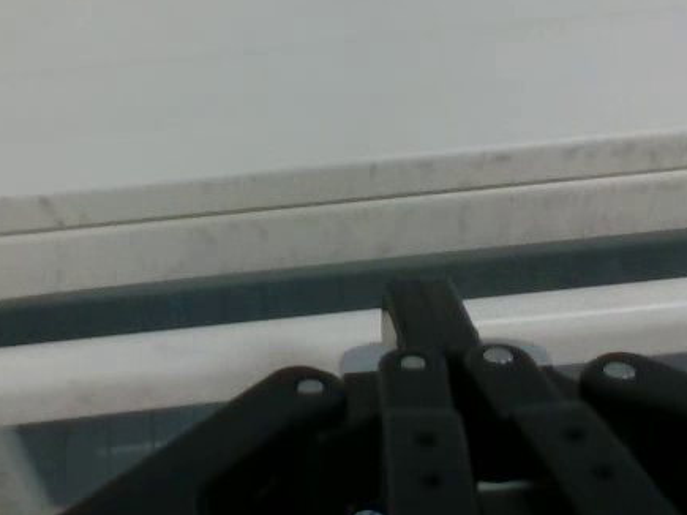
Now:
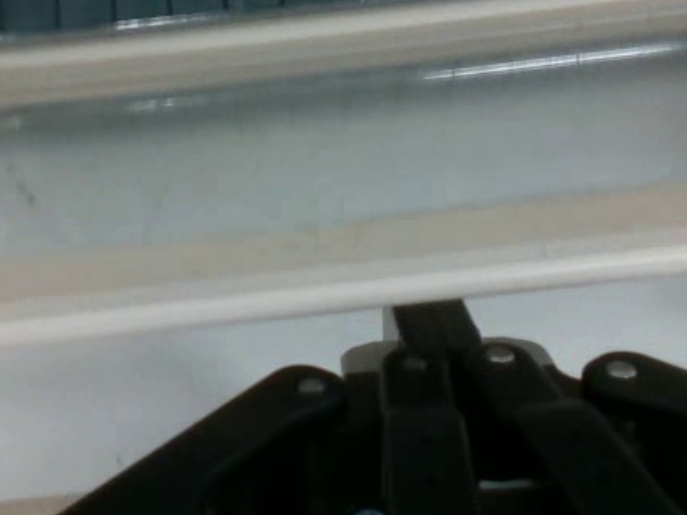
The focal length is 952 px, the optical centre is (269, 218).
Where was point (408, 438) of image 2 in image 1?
on the gripper
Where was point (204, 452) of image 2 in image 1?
on the gripper
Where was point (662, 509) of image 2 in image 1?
on the gripper
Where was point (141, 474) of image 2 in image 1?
on the gripper
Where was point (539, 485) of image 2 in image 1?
on the gripper
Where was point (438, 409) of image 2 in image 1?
on the gripper
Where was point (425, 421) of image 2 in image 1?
on the gripper
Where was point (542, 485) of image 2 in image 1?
on the gripper
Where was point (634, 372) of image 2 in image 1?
on the gripper
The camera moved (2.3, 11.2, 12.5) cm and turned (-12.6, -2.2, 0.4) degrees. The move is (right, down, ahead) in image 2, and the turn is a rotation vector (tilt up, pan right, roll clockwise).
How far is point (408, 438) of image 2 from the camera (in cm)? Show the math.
In image 1: it moves with the camera, so can't triangulate
Depth ≈ 11.8 cm
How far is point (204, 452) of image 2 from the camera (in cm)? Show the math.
In image 1: it moves with the camera, so can't triangulate
Depth ≈ 12.4 cm
